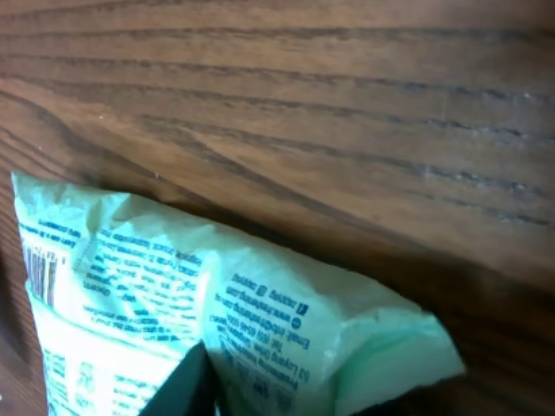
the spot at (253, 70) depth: 0.095 m.
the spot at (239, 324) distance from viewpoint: 0.081 m.
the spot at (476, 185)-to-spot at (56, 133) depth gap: 0.068 m.
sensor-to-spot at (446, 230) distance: 0.080 m.
